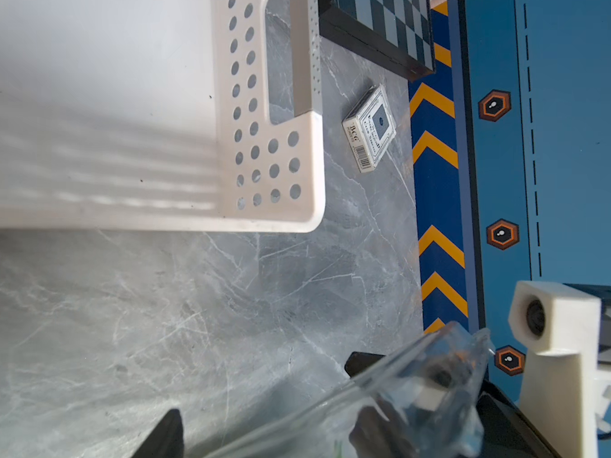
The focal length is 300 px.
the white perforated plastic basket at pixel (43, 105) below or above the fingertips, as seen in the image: above
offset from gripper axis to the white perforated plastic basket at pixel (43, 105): left: 11.3 cm, up: 8.1 cm
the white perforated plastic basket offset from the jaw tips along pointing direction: 10.1 cm
